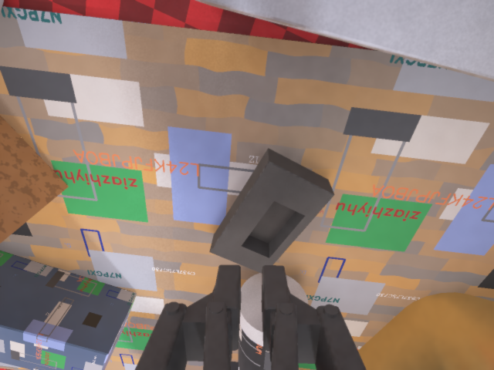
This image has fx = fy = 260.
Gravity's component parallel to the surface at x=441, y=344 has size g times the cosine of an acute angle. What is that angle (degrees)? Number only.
0
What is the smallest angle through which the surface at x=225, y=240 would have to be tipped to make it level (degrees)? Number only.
0
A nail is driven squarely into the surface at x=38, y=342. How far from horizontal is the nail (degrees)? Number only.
90
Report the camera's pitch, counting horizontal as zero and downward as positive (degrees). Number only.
58
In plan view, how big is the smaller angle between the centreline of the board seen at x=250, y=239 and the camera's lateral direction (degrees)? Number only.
62
